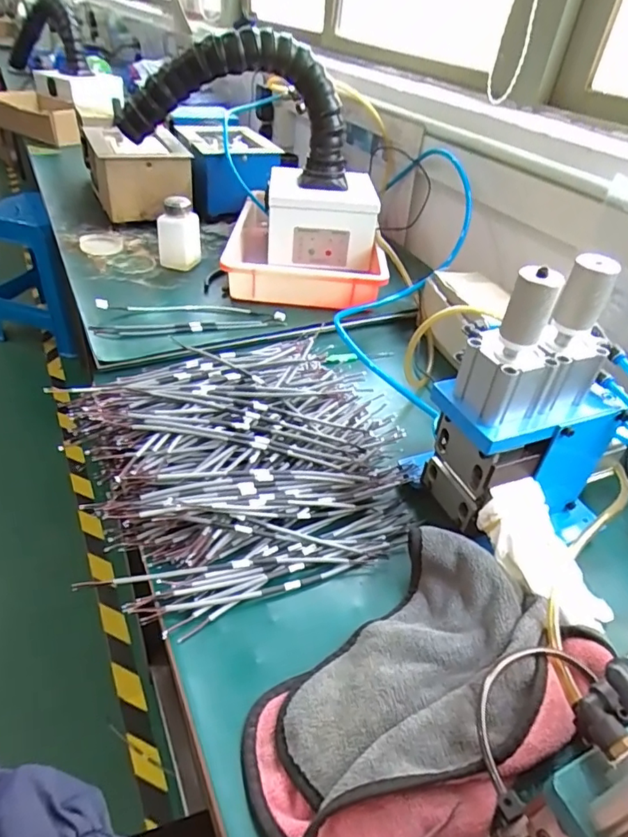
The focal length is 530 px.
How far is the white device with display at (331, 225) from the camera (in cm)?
91.6
